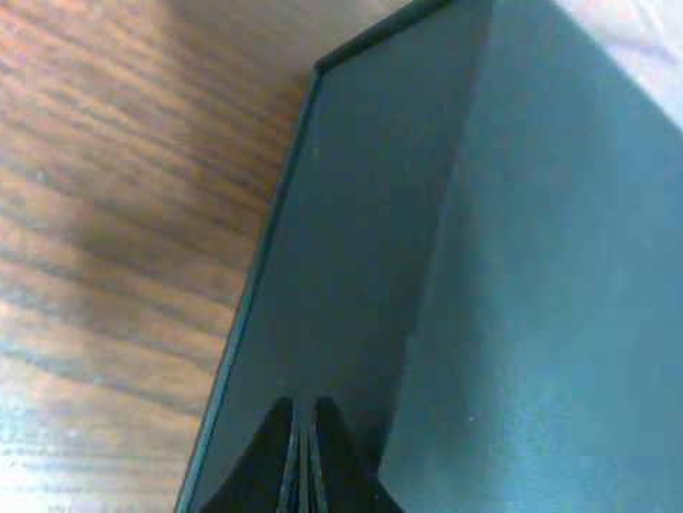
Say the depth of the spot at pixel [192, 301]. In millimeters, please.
Approximately 148 millimeters.
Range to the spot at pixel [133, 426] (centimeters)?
Close to 14 centimeters.
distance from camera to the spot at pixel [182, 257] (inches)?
It's 6 inches away.
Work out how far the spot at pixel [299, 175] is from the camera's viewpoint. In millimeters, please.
163 millimeters.
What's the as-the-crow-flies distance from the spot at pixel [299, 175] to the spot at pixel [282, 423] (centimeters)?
I get 10 centimeters.
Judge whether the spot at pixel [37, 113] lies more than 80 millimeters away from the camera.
Yep.
